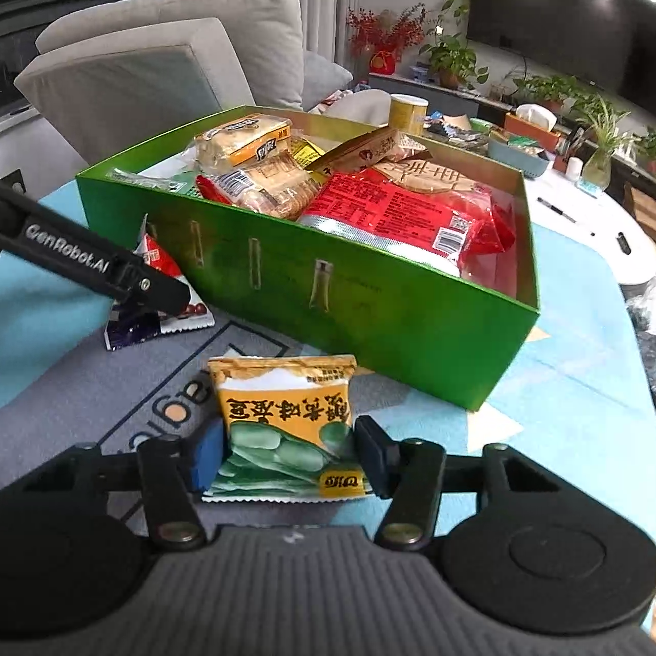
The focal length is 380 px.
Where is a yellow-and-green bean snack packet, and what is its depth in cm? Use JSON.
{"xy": [287, 411], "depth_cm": 13.9}
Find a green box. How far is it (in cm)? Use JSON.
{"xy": [444, 335], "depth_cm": 15.7}
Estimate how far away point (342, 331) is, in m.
0.19
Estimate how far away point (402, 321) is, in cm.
16.4
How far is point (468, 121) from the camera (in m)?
0.89
